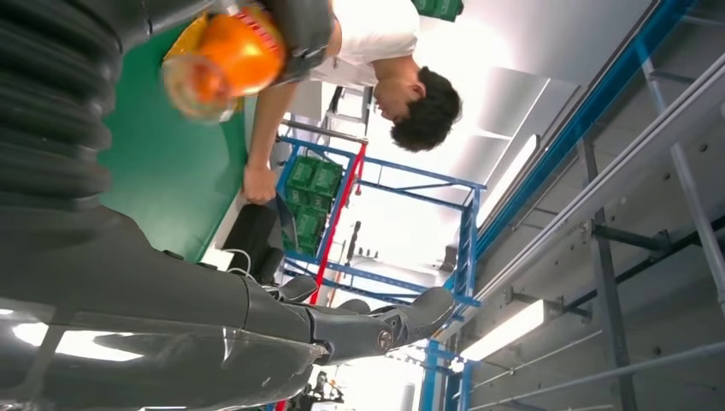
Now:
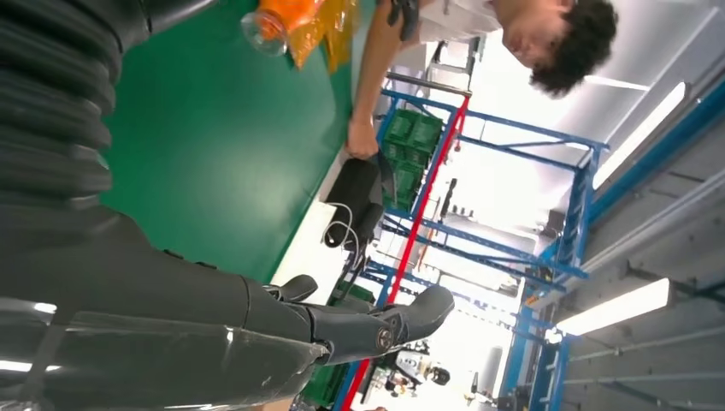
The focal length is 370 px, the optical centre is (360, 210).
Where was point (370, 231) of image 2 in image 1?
[270, 276]
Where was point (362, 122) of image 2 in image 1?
[258, 168]
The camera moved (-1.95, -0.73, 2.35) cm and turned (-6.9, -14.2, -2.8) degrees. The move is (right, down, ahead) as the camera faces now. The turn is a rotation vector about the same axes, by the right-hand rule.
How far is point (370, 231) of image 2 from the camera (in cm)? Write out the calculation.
Same point in image 1: (270, 276)
Lens distortion: small
Corrected for the turn = (270, 276) rotated by (6.9, 14.2, 2.8) degrees = (362, 227)
Shift in x = 362 - 370 = -8 px, too small to triangulate
Depth: about 95.6 cm
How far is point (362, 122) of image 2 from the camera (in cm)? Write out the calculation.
Same point in image 1: (258, 168)
Lens distortion: small
Corrected for the turn = (258, 168) rotated by (6.9, 14.2, 2.8) degrees = (354, 121)
Shift in x = 354 - 362 = -8 px, too small to triangulate
Depth: about 88.9 cm
